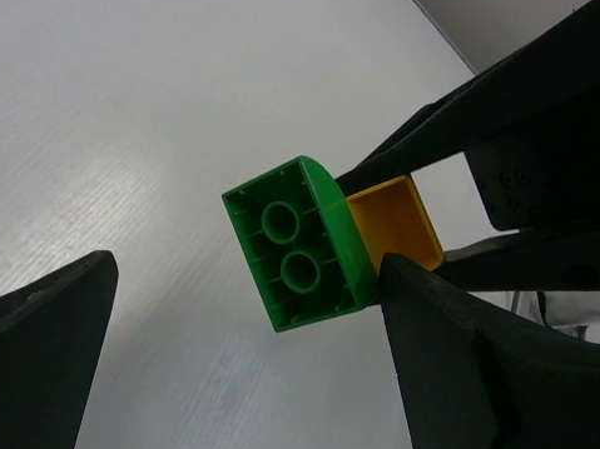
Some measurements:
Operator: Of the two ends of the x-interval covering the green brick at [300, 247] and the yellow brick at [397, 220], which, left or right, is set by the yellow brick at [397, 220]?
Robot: right
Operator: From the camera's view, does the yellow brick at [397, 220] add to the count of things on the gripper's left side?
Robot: no
